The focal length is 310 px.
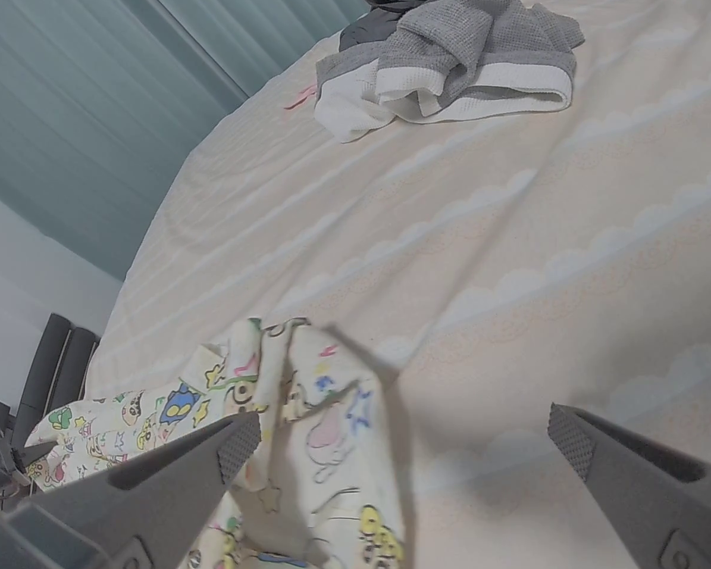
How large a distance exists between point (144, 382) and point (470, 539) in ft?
1.459

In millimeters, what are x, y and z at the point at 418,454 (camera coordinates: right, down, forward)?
(29, 84, 139)

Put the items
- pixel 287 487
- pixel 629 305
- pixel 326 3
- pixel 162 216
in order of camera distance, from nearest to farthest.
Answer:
pixel 629 305, pixel 287 487, pixel 162 216, pixel 326 3

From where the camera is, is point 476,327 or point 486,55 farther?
point 486,55

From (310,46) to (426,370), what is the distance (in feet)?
4.958

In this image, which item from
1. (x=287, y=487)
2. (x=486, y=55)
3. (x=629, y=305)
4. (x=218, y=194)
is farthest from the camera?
(x=218, y=194)

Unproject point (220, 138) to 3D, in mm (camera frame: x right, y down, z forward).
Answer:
(-472, -484, 952)

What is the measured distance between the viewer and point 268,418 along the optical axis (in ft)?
0.559

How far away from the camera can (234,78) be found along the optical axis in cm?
121.7

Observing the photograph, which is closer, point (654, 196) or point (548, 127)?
point (654, 196)

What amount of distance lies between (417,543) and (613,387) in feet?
0.368

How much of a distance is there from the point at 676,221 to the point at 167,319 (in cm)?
55.7

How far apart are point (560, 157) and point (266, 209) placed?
339mm

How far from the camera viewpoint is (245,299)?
31.3 cm

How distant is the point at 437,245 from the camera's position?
19.5 cm

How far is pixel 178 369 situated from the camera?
0.336 meters

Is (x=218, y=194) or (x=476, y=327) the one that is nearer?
(x=476, y=327)

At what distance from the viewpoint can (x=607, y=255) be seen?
12.5 centimetres

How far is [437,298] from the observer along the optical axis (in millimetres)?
175

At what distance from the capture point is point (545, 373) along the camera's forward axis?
121mm

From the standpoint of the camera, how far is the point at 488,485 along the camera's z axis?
0.114m

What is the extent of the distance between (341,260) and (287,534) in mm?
192

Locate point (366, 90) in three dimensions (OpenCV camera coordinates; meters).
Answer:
(0.008, -0.204, 0.289)
